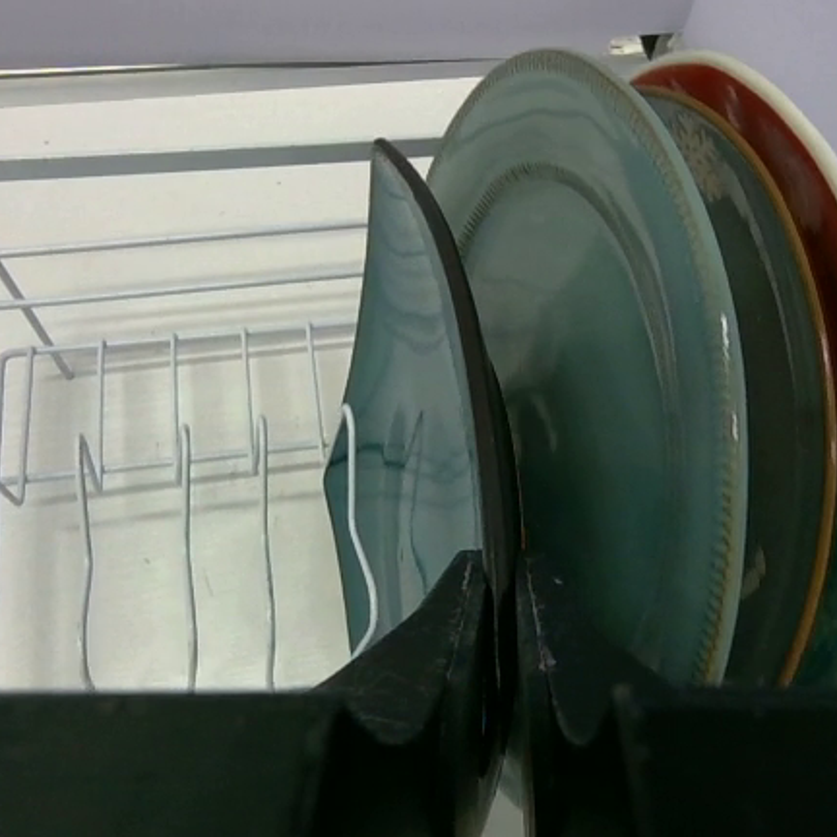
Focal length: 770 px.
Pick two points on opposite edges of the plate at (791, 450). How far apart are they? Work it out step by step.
True size ≈ 12.1 cm
Edge pixels: (719, 117), (798, 656)
Apparent size = sqrt((798 - 719)^2 + (656 - 117)^2) = 545 px
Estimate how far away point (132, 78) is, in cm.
43.6
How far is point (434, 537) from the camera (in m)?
0.194
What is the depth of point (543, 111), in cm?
19.4
